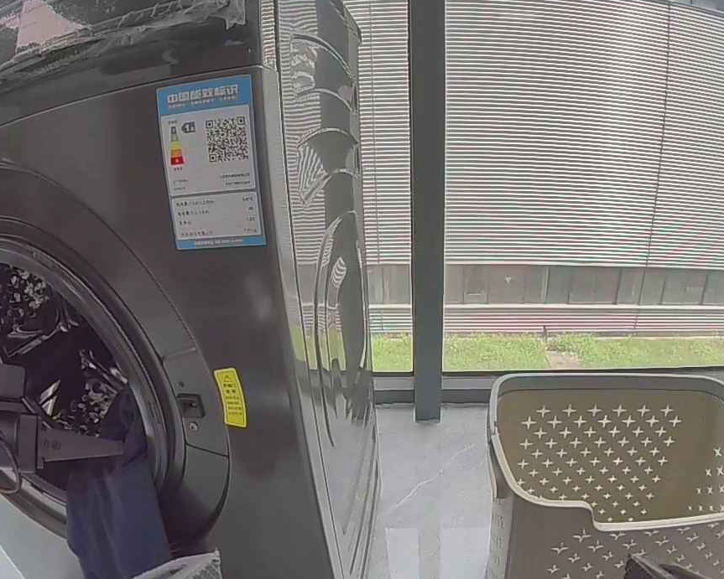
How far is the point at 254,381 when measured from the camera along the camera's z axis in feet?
1.081

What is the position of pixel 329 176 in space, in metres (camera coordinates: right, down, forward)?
(-0.032, -0.108, 0.415)

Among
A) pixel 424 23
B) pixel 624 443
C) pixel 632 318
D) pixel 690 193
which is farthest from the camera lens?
pixel 632 318

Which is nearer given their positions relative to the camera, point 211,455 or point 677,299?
point 211,455

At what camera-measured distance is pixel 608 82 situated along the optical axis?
84.2 cm

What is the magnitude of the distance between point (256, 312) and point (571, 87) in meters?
0.893

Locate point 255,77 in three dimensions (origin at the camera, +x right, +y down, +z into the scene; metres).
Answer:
(-0.067, -0.132, 0.260)

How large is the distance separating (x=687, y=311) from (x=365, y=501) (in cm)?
103.8

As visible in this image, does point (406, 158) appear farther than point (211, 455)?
Yes

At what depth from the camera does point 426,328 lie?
97.0 cm

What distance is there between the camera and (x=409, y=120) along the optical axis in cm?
82.9

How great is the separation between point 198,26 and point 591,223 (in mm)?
972

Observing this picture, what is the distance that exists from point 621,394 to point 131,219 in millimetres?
640

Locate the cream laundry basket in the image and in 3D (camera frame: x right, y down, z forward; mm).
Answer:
(638,485), at (462, 324, 599)

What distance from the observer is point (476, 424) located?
1026 mm

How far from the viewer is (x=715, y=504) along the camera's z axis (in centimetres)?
47.8

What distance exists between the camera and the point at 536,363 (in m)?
1.137

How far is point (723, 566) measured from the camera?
357 mm
